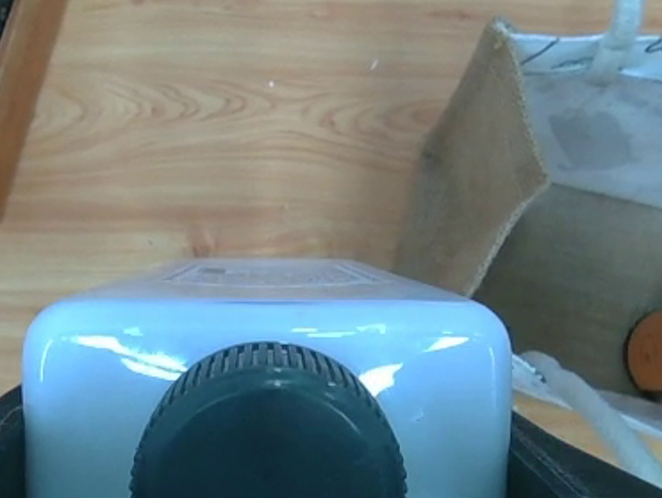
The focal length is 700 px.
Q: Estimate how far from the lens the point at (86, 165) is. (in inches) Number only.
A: 17
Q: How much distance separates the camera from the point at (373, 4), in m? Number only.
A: 0.45
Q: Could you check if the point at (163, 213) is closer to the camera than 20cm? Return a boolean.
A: false
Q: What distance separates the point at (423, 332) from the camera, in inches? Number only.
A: 4
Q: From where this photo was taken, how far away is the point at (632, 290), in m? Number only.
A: 0.42
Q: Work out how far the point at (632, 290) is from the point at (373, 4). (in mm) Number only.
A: 234
